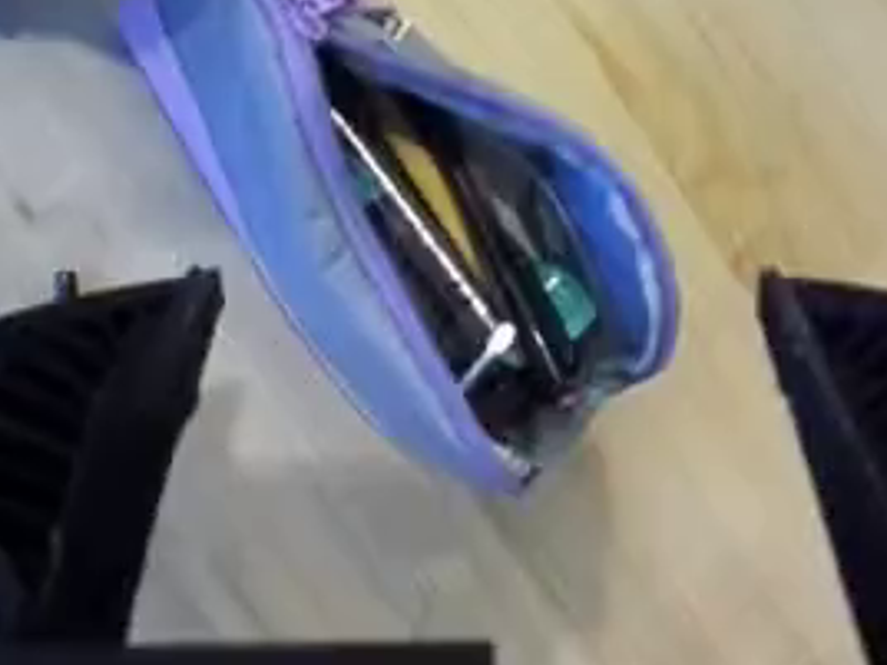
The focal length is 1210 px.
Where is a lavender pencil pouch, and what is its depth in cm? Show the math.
Pixel: (253, 24)
Edge pixels: (268, 279), (492, 83)
Apparent size = sqrt((492 - 268)**2 + (279 - 83)**2) = 298 px
Real size ~ 9.7 cm
Depth = focal length * real size / apparent size = 1210 * 9.7 / 298 = 39.4 cm
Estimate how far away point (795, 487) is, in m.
0.48
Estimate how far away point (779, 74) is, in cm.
50.5
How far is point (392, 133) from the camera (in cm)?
42.6
